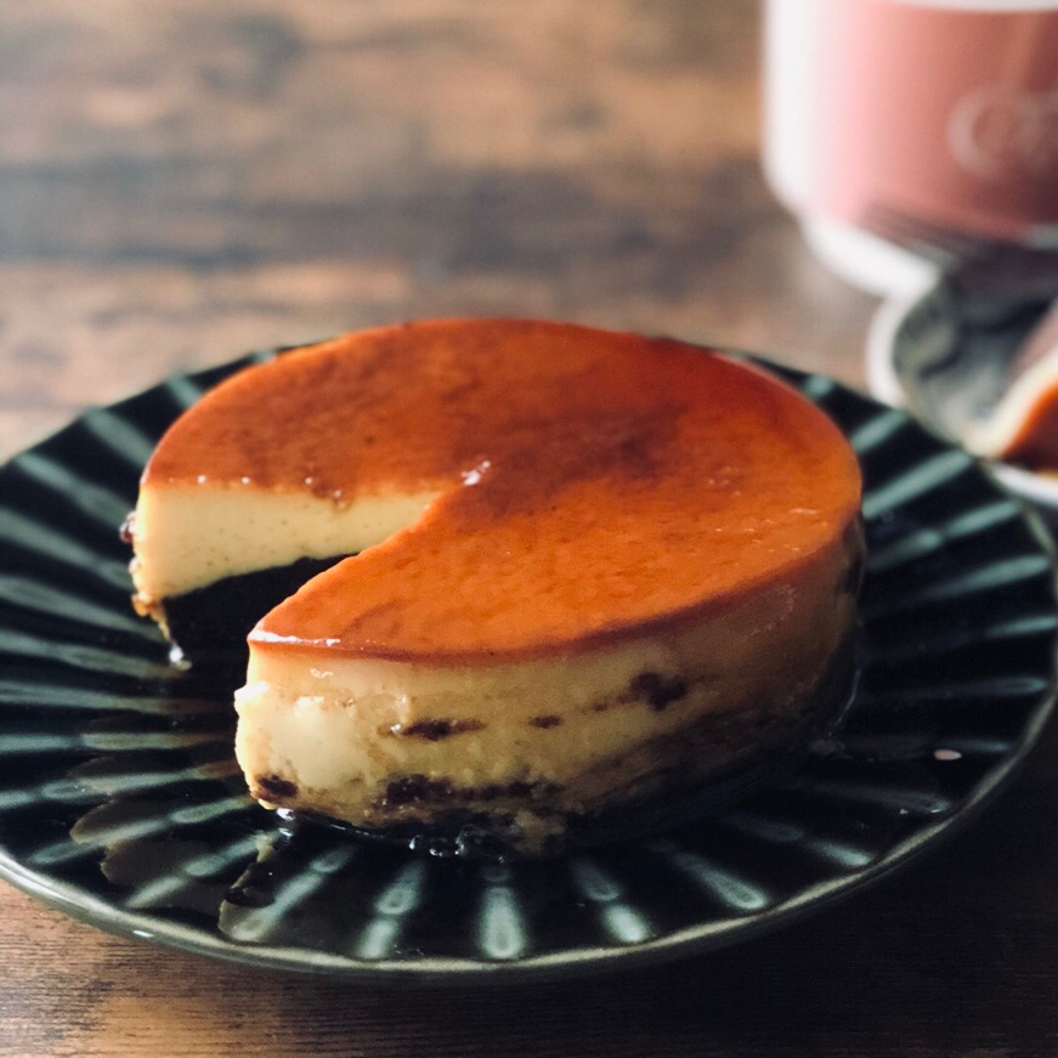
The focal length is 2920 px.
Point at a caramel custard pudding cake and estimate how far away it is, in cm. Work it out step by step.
Position in the image: (504, 573)
Opposite edges: (136, 567), (854, 573)
Size in the image = sqrt((854 - 136)^2 + (573 - 567)^2) = 718 px
Real size ≈ 11.0 cm
Distance = focal length * real size / size in the image = 2920 * 11.0 / 718 = 44.7 cm
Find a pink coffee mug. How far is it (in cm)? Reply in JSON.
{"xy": [1010, 49], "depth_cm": 58.5}
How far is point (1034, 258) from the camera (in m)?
0.581
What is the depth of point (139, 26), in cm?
74.8
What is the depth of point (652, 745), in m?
0.438
